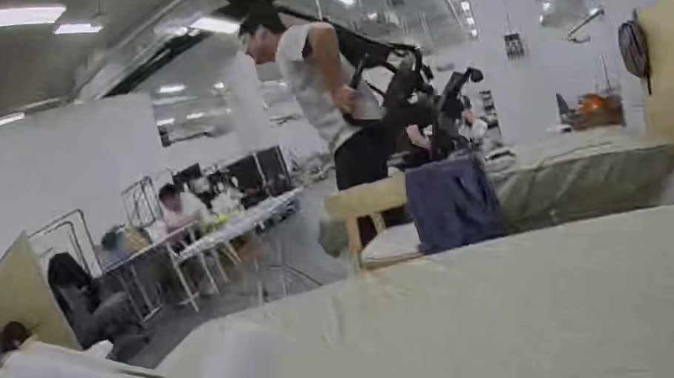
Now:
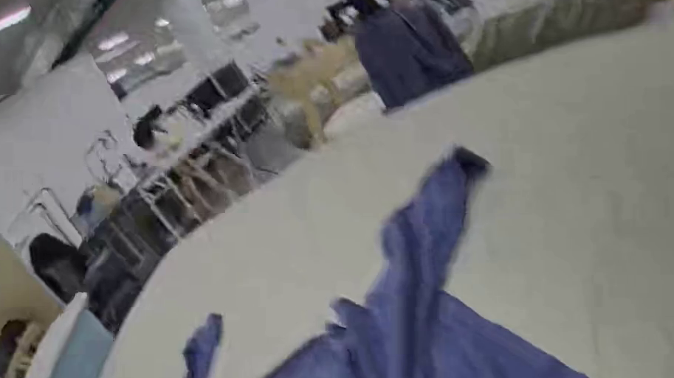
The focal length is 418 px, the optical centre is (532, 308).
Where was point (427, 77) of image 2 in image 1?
[464, 225]
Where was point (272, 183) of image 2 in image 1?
[310, 293]
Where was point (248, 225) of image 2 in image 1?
[285, 332]
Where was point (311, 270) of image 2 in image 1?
out of view
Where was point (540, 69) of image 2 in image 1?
[571, 241]
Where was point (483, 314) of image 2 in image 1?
out of view
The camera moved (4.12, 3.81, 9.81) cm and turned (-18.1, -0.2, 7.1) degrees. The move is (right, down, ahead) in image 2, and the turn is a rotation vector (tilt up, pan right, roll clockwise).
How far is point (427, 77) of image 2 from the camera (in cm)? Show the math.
In image 1: (464, 225)
Lens distortion: too large to triangulate
Depth ≈ 104.6 cm
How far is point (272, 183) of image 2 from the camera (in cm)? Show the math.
In image 1: (310, 293)
Lens distortion: too large to triangulate
Depth ≈ 97.6 cm
